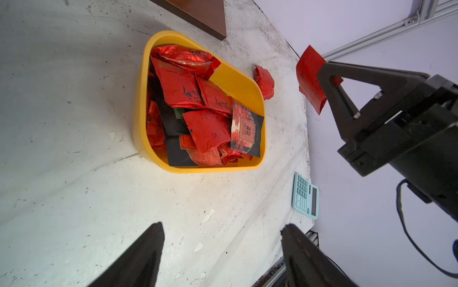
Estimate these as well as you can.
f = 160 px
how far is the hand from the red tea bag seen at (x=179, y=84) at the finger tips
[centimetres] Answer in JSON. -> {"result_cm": 16}
